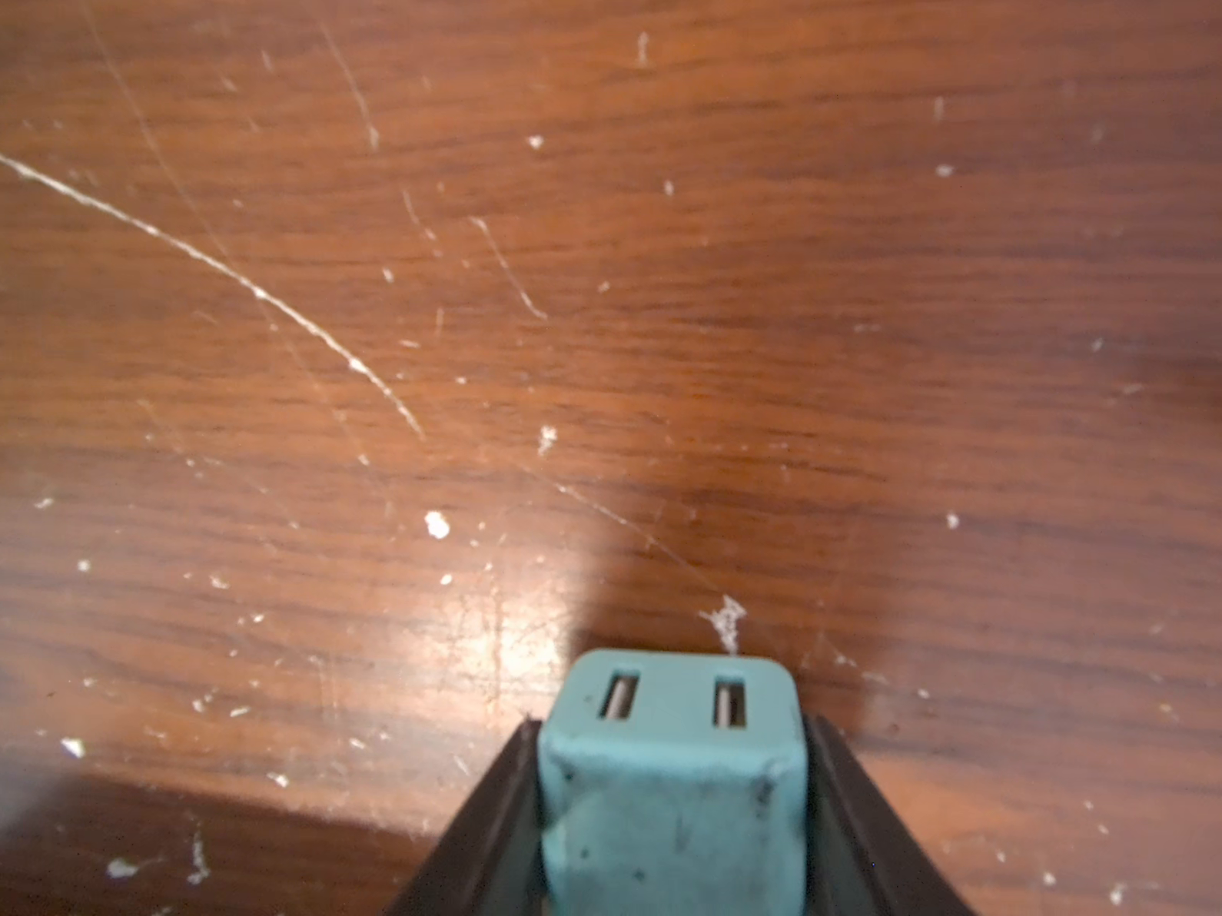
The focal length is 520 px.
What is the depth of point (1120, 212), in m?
0.072
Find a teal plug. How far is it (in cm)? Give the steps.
Location: (669, 735)
Edges: (539, 783), (806, 783)
Size in pixels = 806 - 539 = 267 px
Real size ≈ 3.7 cm
Distance from the camera = focal length · real size / size in pixels = 520 · 3.7 / 267 = 7.2 cm
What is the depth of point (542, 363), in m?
0.090
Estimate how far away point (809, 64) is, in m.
0.073
